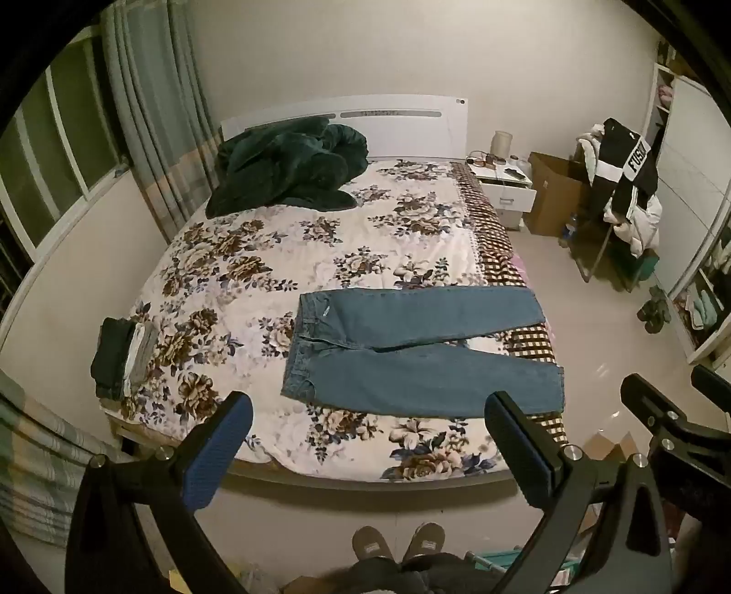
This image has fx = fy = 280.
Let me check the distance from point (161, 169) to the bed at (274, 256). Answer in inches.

approx. 52.4in

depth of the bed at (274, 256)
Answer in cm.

approx. 138.4cm

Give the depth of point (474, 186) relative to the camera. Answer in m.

approx. 1.792m

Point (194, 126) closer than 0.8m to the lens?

no

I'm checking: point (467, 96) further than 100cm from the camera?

yes

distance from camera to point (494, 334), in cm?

approx. 102.0cm

